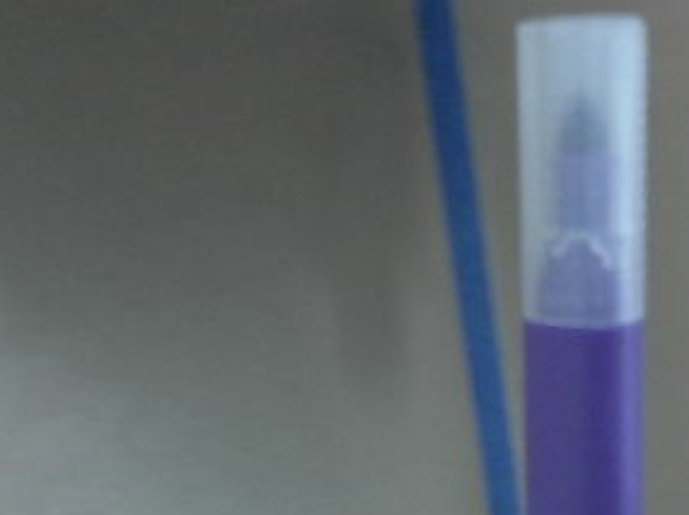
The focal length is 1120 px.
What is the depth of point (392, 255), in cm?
28.7
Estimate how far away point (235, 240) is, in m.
0.27
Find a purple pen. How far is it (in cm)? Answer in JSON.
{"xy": [579, 64], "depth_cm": 14.5}
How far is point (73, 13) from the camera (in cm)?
24.1
